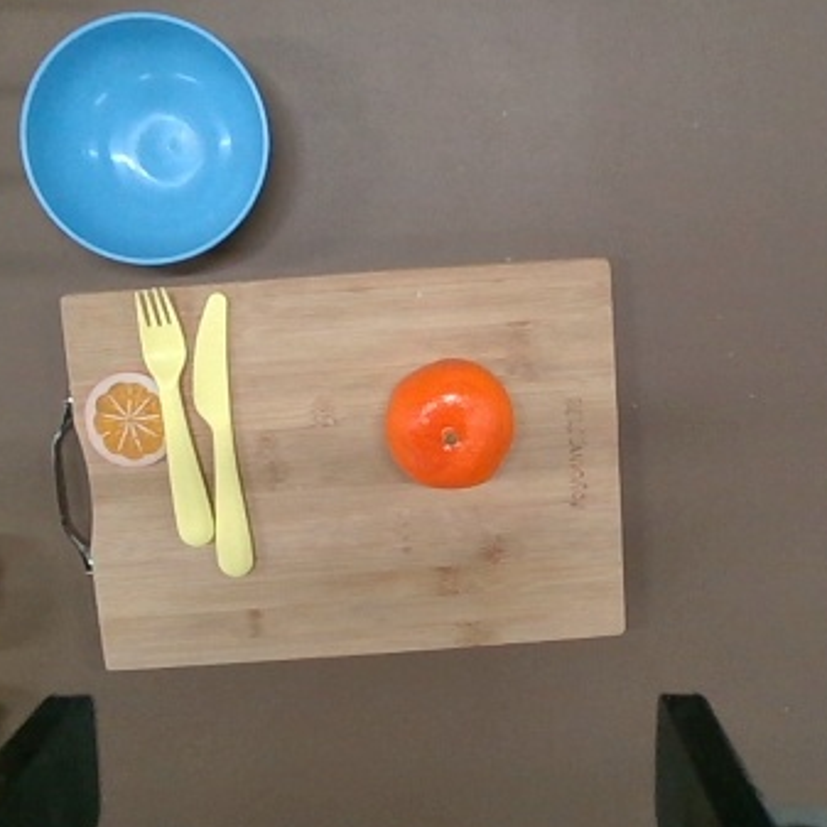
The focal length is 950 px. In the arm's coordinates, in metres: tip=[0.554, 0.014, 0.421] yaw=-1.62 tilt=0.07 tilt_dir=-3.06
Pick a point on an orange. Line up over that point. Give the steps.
Orange: at (450, 408)
Spot straight below the gripper: (416, 350)
Error right in the image ≈ 0.018 m
Error up in the image ≈ -0.023 m
Image right, in the arm's axes = (cos(yaw), sin(yaw)) = (cos(-1.62), sin(-1.62)) = (-0.049, -0.999)
Image up, in the arm's axes = (-sin(yaw), cos(yaw)) = (0.999, -0.049)
Move = error right · image right + error up · image up = 0.018 · (-0.049, -0.999) + (-0.023) · (0.999, -0.049) = (-0.024, -0.017) m
Goal = tip + move = (0.554, 0.014) + (-0.024, -0.017) = (0.530, -0.003) m
Length of the move = √((-0.024)² + (-0.017)²) = 0.029 m
Lined up to begin with (within 0.02 m)? 0.029 ≥ 0.02, so no
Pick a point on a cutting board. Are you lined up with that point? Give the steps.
Cutting board: at (374, 565)
Spot straight below the gripper: (416, 350)
Error right in the image ≈ -0.030 m
Error up in the image ≈ -0.133 m
Image right, in the arm's axes = (cos(yaw), sin(yaw)) = (cos(-1.62), sin(-1.62)) = (-0.049, -0.999)
Image up, in the arm's axes = (-sin(yaw), cos(yaw)) = (0.999, -0.049)
Move = error right · image right + error up · image up = -0.030 · (-0.049, -0.999) + (-0.133) · (0.999, -0.049) = (-0.131, 0.036) m
Goal = tip + move = (0.554, 0.014) + (-0.131, 0.036) = (0.423, 0.050) m
Length of the move = √((-0.131)² + 0.036²) = 0.136 m
Lined up (within 0.02 m)? 0.136 ≥ 0.02, so no
